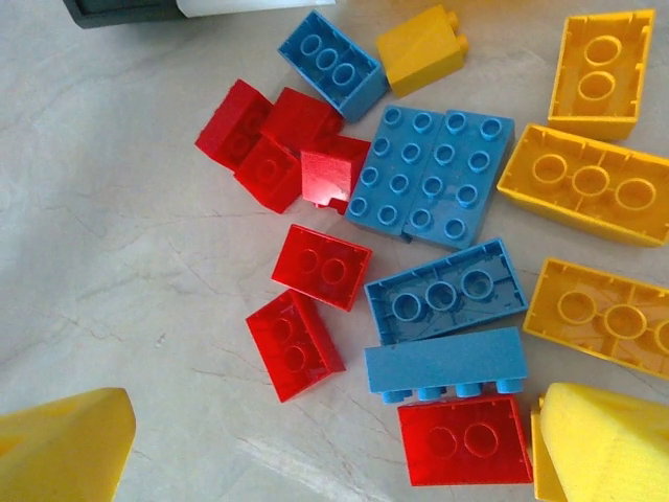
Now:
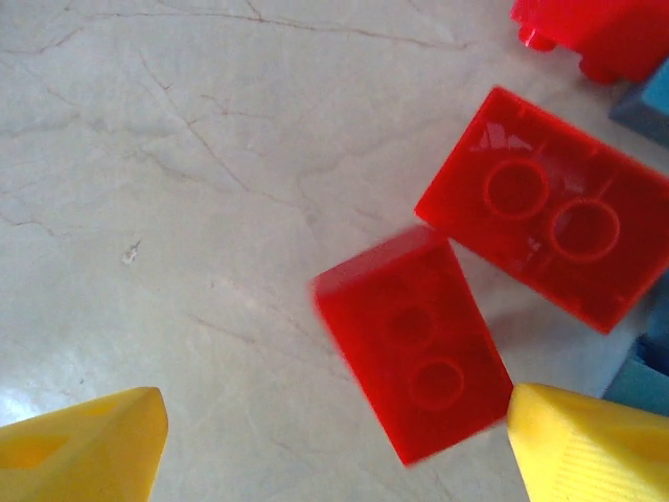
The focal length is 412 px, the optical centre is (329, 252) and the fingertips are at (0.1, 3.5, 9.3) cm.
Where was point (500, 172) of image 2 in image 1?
[301, 255]
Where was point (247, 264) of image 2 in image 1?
[219, 332]
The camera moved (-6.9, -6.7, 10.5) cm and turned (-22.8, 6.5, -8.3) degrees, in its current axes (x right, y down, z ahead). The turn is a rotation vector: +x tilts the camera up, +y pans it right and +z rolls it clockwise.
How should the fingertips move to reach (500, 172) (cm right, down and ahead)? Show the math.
Match in image 1: (301, 255)
Lens distortion: small
Corrected for the turn = (301, 255) rotated by (22.8, -6.5, 8.3) degrees = (261, 73)
Shift in x = 261 - 500 = -239 px
Pixels from centre = 261 - 329 = -68 px
Depth = (focal length · move right - pixels from centre · move ahead) / shift = (412 · (-6.9) - (-68) · 10.5) / (-239) = (-2842.8 - (-714)) / (-239) = -2128.8 / (-239) = 8.9 cm
Right of the camera = (x - centre x) · depth / focal length = (500 - 329) · 8.9 / 412 = 3.7 cm
Down from the camera = (y - centre y) · depth / focal length = (172 - 252) · 8.9 / 412 = -1.7 cm
From the fingertips = (right, down, depth) - fingertips = (3.7, -1.7, 8.9) - (0.1, 3.5, 9.3) = (3.6, -5.2, -0.4) cm
Would closing now pinch that exact spot? no
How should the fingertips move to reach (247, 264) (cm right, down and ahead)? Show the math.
Match in image 1: (219, 332)
Lens distortion: small
Corrected for the turn = (219, 332) rotated by (22.8, -6.5, 8.3) degrees = (166, 145)
Shift in y = 145 - 264 = -119 px
Pixels from centre = 145 - 252 = -107 px
Depth = (focal length · move down - pixels from centre · move ahead) / shift = (412 · (-6.7) - (-107) · 10.5) / (-119) = (-2760.4 - (-1123.5)) / (-119) = -1636.9 / (-119) = 13.8 cm
Right of the camera = (x - centre x) · depth / focal length = (247 - 329) · 13.8 / 412 = -2.7 cm
Down from the camera = (y - centre y) · depth / focal length = (264 - 252) · 13.8 / 412 = 0.4 cm
From the fingertips = (right, down, depth) - fingertips = (-2.7, 0.4, 13.8) - (0.1, 3.5, 9.3) = (-2.8, -3.1, 4.5) cm
Would closing now pinch that exact spot? no
